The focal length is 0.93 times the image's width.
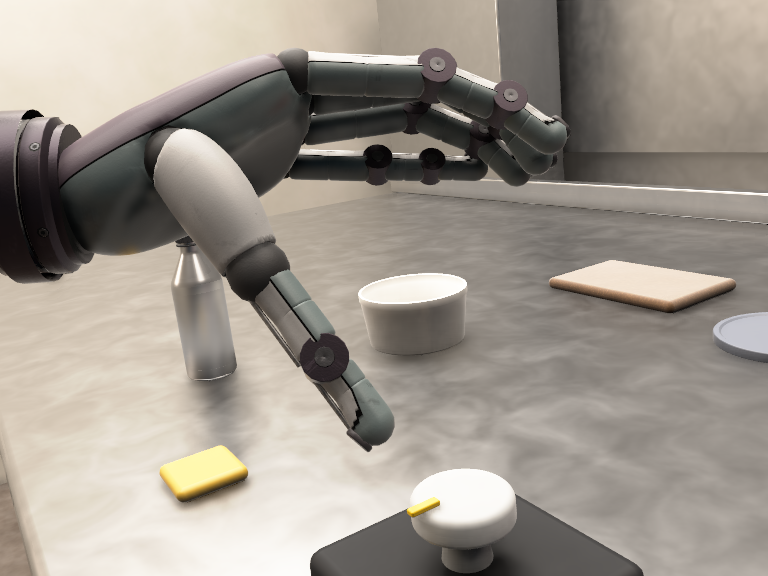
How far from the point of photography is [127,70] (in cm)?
246.3

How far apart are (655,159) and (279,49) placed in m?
1.452

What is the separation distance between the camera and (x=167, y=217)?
28.1 cm

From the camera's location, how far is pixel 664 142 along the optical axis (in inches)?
80.28

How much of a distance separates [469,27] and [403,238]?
1.159 metres

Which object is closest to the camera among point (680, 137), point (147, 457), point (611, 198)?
point (147, 457)

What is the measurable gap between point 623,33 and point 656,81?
0.593 ft

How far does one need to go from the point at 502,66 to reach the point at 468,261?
123.8cm

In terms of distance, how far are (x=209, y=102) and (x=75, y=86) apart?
2.411m

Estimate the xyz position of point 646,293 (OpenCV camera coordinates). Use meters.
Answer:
(0.289, 0.006, 0.786)

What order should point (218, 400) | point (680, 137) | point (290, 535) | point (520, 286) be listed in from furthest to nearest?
point (680, 137)
point (520, 286)
point (218, 400)
point (290, 535)

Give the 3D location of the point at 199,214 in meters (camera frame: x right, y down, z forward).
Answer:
(-0.063, -0.025, 0.245)

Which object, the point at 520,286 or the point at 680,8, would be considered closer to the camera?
the point at 520,286

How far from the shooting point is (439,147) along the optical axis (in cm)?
246.9

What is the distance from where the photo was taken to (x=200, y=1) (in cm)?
255.7

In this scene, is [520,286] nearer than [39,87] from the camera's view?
Yes

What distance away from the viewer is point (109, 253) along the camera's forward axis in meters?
0.282

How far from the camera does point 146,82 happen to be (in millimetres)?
2503

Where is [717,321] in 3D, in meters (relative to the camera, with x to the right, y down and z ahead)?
(0.334, 0.034, 0.717)

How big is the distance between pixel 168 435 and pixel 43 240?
37.2cm

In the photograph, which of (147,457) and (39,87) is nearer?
(147,457)

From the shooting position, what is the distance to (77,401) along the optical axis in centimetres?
69.4

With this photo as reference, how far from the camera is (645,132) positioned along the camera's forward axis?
2085 millimetres
